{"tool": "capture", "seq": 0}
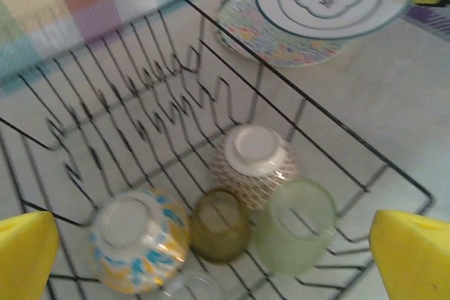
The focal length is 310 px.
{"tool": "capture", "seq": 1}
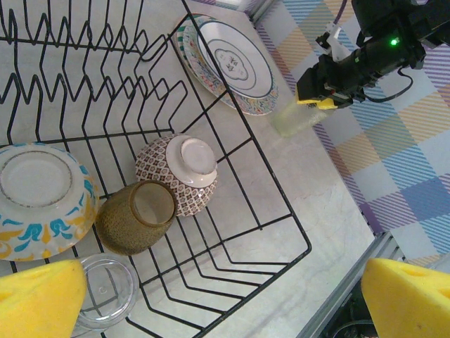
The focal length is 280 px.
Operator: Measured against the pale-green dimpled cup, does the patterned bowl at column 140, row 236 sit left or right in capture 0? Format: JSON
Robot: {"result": "left"}
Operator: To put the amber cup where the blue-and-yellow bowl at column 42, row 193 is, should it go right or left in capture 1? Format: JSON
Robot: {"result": "left"}
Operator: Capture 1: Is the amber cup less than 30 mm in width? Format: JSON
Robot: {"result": false}
